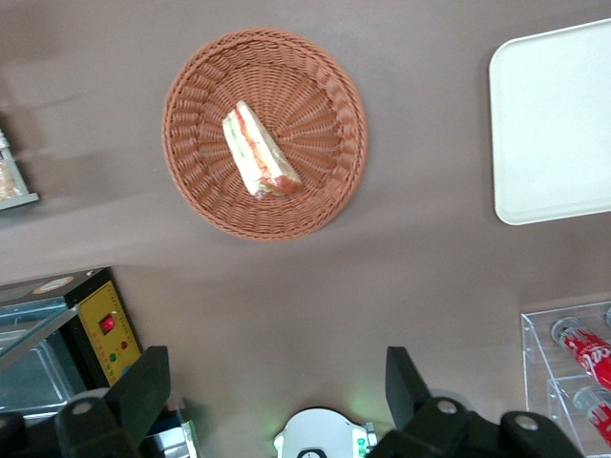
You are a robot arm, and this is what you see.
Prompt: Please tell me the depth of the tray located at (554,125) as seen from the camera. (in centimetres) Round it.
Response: 53 centimetres

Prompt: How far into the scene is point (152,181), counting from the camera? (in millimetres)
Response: 606 millimetres

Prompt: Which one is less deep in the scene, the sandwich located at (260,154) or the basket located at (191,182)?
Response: the sandwich

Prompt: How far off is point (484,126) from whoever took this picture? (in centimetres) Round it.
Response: 54 centimetres

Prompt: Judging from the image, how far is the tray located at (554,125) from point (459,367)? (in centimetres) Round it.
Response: 43 centimetres

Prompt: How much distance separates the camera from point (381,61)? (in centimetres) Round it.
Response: 52 centimetres

